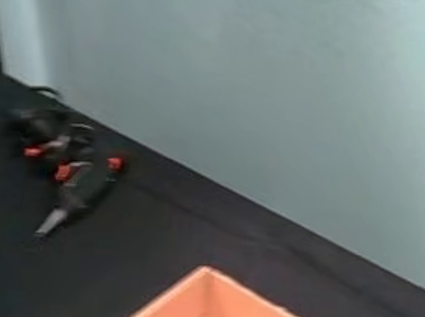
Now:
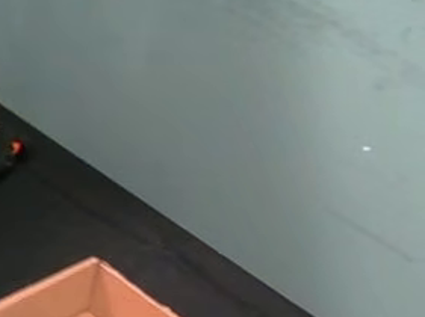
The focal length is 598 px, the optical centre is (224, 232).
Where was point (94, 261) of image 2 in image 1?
[205, 271]
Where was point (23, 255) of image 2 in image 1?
[137, 269]
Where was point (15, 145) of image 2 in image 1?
[115, 161]
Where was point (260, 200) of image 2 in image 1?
[358, 169]
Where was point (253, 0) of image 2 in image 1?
out of view
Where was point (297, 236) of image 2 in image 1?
[400, 201]
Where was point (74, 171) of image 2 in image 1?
[172, 176]
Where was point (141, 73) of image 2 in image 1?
[220, 59]
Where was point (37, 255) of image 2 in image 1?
[150, 267]
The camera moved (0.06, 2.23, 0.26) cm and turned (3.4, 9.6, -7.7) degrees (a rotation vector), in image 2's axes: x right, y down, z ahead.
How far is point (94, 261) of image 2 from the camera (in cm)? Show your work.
In image 1: (205, 271)
Lens distortion: small
Corrected for the turn = (205, 271) rotated by (-3.4, -9.6, 7.7) degrees = (95, 298)
Disparity in y = 298 - 261 = 37 px
Pixels from centre = 298 - 232 = 66 px
Depth = (focal length · move down - pixels from centre · move ahead) / disparity = (598 · 2.23 - 66 · 0.26) / 37 = (1333.54 - 17.16) / 37 = 1316.38 / 37 = 35.6 cm
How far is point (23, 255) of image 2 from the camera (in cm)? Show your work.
In image 1: (137, 269)
Lens distortion: small
Corrected for the turn = (137, 269) rotated by (-3.4, -9.6, 7.7) degrees = (24, 287)
Disparity in y = 287 - 255 = 32 px
Pixels from centre = 287 - 232 = 55 px
Depth = (focal length · move down - pixels from centre · move ahead) / disparity = (598 · 2.23 - 55 · 0.26) / 32 = (1333.54 - 14.3) / 32 = 1319.24 / 32 = 41.2 cm
